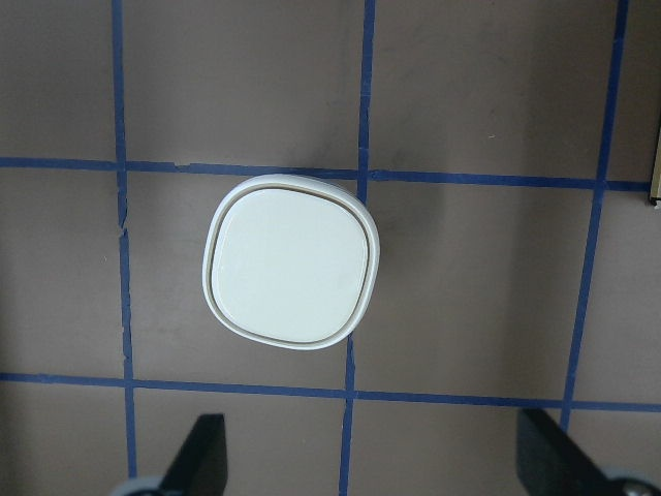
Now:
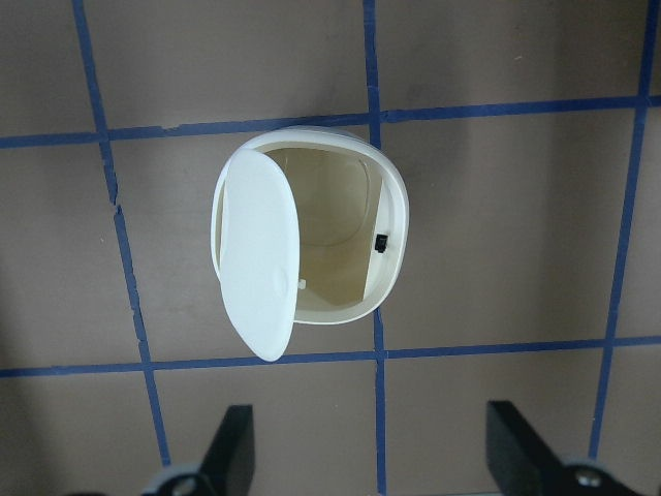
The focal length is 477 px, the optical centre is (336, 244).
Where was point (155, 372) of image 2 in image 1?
[135, 390]
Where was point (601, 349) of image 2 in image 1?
[559, 410]
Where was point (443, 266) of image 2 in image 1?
[415, 315]
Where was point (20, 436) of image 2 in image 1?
out of view
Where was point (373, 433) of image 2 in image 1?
[336, 473]
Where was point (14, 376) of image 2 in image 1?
[1, 380]
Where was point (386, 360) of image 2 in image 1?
[355, 400]
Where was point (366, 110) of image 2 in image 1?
[355, 167]
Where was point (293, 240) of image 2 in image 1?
moved
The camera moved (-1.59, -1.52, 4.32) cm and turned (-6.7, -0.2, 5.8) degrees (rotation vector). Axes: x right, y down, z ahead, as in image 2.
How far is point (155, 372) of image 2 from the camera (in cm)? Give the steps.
Same point in image 1: (135, 390)
Lens distortion: small
Corrected for the turn = (135, 390) rotated by (6.7, 0.2, -5.8) degrees = (156, 349)
Parallax in y = 349 - 372 = -23 px
Pixels from centre = 349 - 244 = 105 px
Depth = (focal length * move down - pixels from centre * move ahead) / parallax = (477 * (-1.52) - 105 * 4.32) / (-23) = (-725.04 - 453.6) / (-23) = -1178.64 / (-23) = 51.2 cm
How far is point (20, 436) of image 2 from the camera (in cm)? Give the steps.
Same point in image 1: out of view, so can't triangulate
Depth ≈ 53.7 cm
